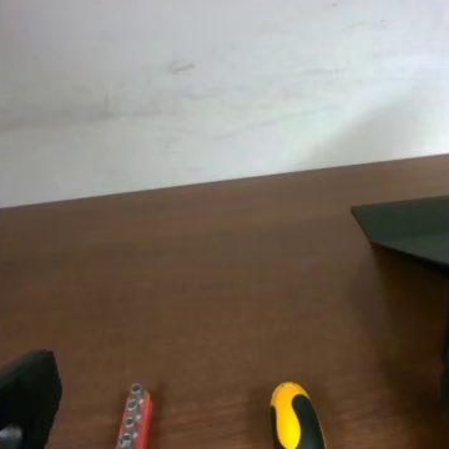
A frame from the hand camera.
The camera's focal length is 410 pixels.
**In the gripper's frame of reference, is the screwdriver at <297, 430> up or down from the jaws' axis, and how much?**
down 13.7 centimeters

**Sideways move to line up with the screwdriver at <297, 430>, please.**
right 2.6 centimeters

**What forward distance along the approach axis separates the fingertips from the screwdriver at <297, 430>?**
8.6 centimeters

